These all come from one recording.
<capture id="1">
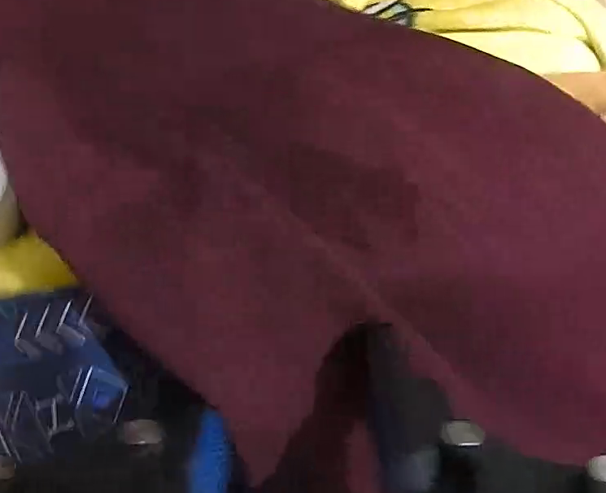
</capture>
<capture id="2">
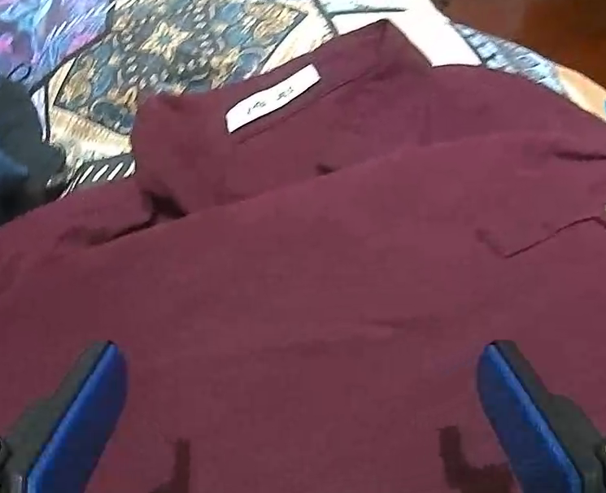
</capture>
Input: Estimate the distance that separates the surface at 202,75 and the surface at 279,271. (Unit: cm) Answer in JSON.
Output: {"estimate_cm": 16.8}
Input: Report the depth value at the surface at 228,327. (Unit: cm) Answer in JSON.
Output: {"estimate_cm": 21.6}
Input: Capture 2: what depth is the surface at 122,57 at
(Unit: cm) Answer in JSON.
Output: {"estimate_cm": 32.9}
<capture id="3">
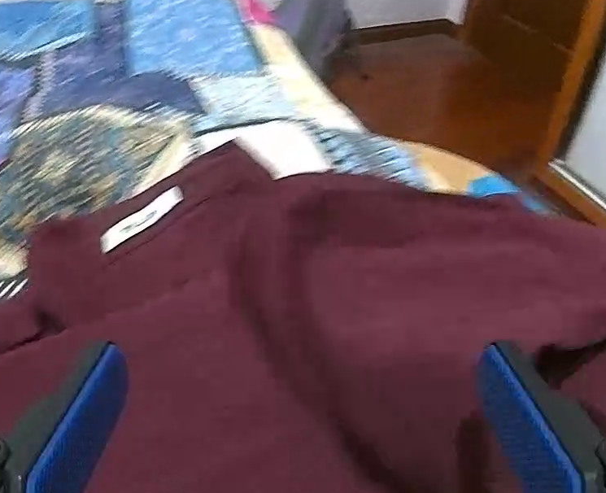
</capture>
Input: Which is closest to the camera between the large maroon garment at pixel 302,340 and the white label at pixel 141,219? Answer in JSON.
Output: {"estimate": "large maroon garment"}
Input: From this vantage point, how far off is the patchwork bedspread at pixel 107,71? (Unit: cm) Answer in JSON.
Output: {"estimate_cm": 59.6}
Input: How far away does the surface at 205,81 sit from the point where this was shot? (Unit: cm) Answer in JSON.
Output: {"estimate_cm": 63.2}
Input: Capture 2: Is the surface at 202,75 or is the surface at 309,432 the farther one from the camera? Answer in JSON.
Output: {"estimate": "surface at 202,75"}
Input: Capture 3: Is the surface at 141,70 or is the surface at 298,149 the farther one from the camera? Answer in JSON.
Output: {"estimate": "surface at 141,70"}
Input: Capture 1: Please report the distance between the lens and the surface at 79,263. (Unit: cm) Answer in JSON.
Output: {"estimate_cm": 11.0}
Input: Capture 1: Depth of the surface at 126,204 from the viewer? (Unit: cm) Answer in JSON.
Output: {"estimate_cm": 11.6}
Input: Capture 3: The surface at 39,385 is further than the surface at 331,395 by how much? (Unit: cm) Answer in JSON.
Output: {"estimate_cm": 3.4}
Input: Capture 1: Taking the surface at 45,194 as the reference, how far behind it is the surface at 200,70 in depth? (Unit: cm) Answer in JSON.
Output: {"estimate_cm": 2.5}
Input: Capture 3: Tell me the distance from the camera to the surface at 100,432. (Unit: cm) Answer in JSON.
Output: {"estimate_cm": 9.4}
